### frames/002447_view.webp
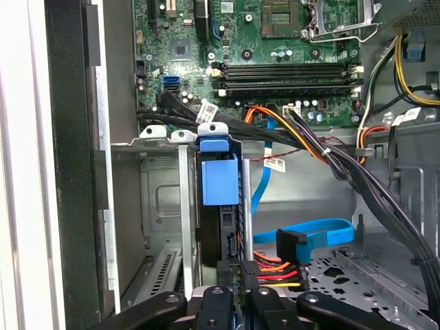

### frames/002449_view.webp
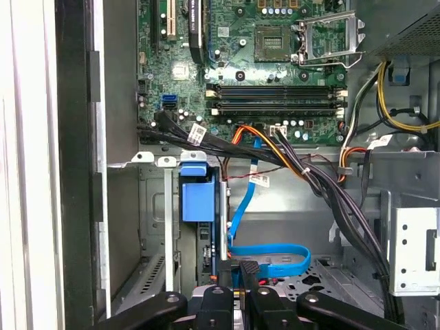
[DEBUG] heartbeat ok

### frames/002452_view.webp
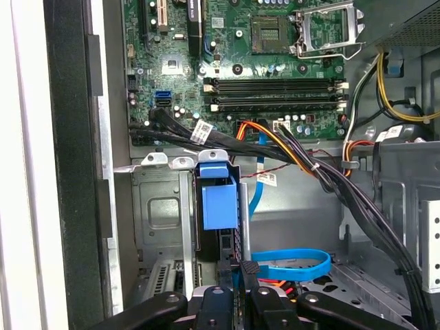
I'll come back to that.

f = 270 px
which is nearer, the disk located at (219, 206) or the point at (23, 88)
The disk located at (219, 206)

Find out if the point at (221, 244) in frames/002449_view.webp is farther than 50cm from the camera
Nope

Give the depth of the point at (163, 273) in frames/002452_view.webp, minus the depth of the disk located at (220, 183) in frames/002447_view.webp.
12cm

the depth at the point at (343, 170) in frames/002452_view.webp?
About 30cm

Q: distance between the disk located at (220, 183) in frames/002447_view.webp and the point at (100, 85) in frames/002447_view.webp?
About 8cm

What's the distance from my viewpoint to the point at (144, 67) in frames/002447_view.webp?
About 28cm

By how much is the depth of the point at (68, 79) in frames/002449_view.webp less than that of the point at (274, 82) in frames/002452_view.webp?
14cm

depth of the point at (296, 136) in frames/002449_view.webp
About 32cm

